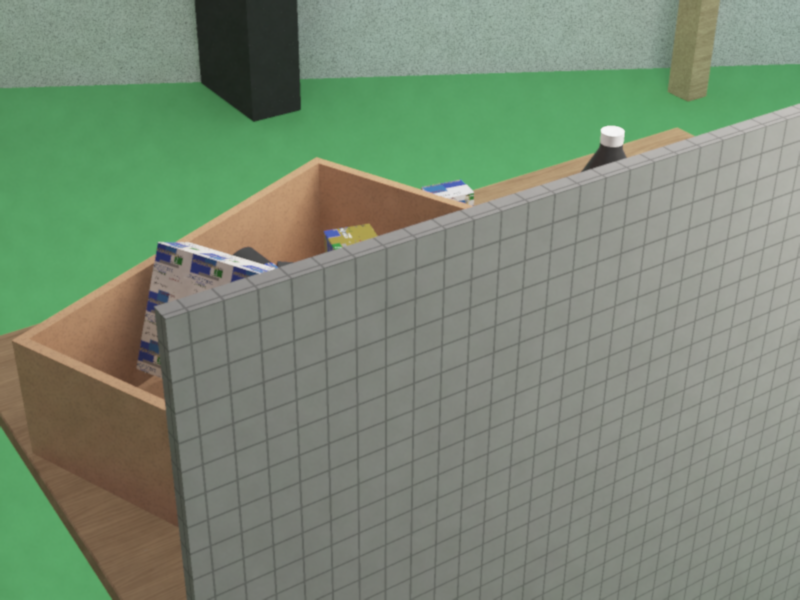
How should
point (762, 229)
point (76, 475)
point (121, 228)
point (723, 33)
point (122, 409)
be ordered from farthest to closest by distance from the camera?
point (723, 33)
point (121, 228)
point (76, 475)
point (122, 409)
point (762, 229)

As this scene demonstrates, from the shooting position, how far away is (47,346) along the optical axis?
1.551m

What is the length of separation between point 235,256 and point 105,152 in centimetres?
293.0

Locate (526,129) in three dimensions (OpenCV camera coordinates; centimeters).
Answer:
(45.8, -61.7, 464.6)

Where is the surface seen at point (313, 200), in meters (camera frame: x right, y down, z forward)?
(-0.131, -0.151, 1.944)

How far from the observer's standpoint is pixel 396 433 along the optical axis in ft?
3.800

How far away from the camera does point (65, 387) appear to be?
1496 millimetres

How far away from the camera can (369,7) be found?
490.4cm

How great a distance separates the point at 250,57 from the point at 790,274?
3.391m

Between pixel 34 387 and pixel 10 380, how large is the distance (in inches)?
8.75

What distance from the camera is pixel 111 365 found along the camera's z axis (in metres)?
1.662

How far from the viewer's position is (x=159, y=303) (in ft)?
5.412

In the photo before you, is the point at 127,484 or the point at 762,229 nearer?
the point at 762,229

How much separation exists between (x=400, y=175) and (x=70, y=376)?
291.5 cm

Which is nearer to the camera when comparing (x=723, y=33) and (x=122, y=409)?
(x=122, y=409)

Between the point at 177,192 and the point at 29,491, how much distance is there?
1.496 metres

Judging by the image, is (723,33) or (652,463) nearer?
(652,463)

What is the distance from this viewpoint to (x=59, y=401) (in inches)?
59.73

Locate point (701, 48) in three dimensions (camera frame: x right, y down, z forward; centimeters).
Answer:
(112.1, -93.5, 477.0)

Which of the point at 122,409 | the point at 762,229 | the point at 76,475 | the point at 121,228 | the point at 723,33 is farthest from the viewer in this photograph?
the point at 723,33

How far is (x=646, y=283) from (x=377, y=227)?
713 mm

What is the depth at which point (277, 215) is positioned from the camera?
1.876m

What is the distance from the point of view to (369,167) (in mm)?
4374
